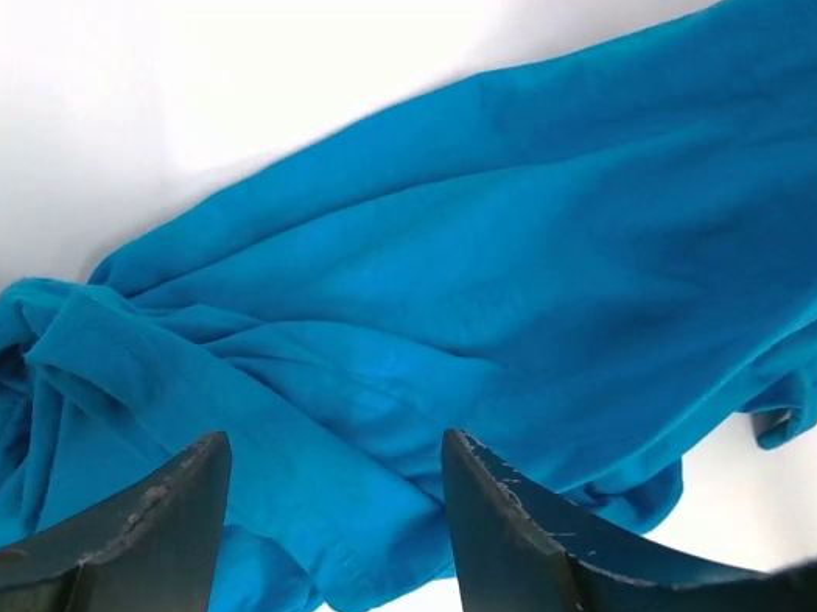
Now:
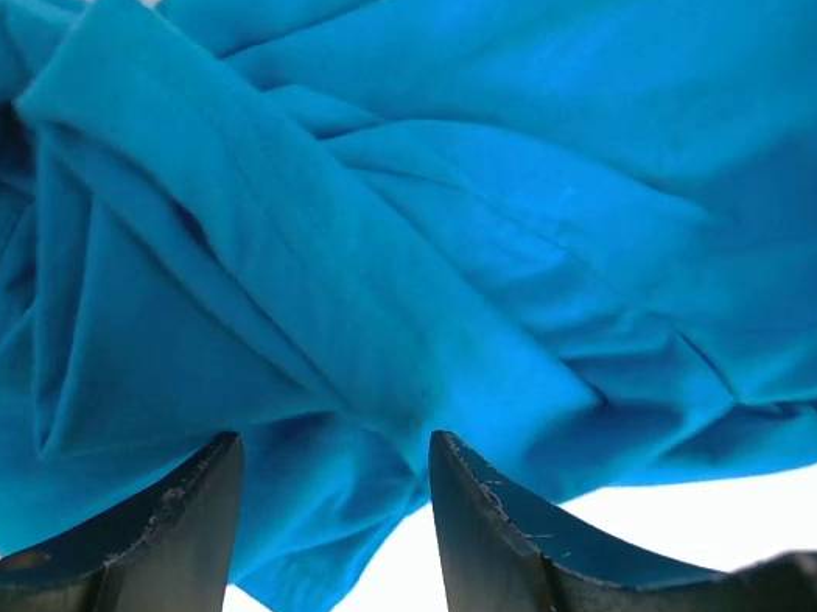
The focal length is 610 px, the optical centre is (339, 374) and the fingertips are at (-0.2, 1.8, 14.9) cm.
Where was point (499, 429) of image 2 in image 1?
[364, 531]
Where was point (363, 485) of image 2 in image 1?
[270, 585]
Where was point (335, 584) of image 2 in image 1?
out of view
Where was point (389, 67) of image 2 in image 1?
[266, 288]
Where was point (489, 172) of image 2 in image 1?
[339, 351]
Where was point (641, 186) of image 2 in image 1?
[444, 353]
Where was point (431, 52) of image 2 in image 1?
[294, 276]
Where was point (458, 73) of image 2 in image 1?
[310, 287]
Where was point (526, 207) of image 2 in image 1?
[363, 372]
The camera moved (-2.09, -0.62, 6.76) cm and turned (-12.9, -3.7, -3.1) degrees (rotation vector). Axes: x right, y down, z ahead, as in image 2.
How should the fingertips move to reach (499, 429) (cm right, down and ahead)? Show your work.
Same point in image 1: (364, 531)
Lens distortion: small
Without the rotation = (364, 531) rotated by (12.9, 3.7, 3.1) degrees = (398, 393)
Disparity in x = 398 - 499 = -101 px
Pixels from centre = 398 - 339 = 59 px
Depth = (focal length * move right - pixels from centre * move ahead) / disparity = (610 * (-2.09) - 59 * 6.76) / (-101) = (-1274.9 - 398.84) / (-101) = -1673.74 / (-101) = 16.6 cm
Right of the camera = (x - centre x) * depth / focal length = (499 - 339) * 16.6 / 610 = 4.4 cm
Down from the camera = (y - centre y) * depth / focal length = (429 - 374) * 16.6 / 610 = 1.5 cm
From the fingertips = (right, down, depth) - fingertips = (4.4, 1.5, 16.6) - (-0.2, 1.8, 14.9) = (4.6, -0.3, 1.7) cm
If I closed now, would that point be between the fingertips? maybe
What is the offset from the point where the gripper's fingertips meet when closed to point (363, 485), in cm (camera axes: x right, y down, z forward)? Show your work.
Same point in image 1: (270, 585)
Lens distortion: small
Without the rotation = (270, 585) rotated by (12.9, 3.7, 3.1) degrees = (305, 437)
Disparity in x = 305 - 363 = -58 px
Pixels from centre = 305 - 339 = -34 px
Depth = (focal length * move right - pixels from centre * move ahead) / disparity = (610 * (-2.09) - (-34) * 6.76) / (-58) = (-1274.9 - (-229.84)) / (-58) = -1045.06 / (-58) = 18.0 cm
Right of the camera = (x - centre x) * depth / focal length = (363 - 339) * 18.0 / 610 = 0.7 cm
Down from the camera = (y - centre y) * depth / focal length = (485 - 374) * 18.0 / 610 = 3.3 cm
From the fingertips = (right, down, depth) - fingertips = (0.7, 3.3, 18.0) - (-0.2, 1.8, 14.9) = (0.9, 1.5, 3.1) cm
If I closed now, would that point be between the fingertips? no
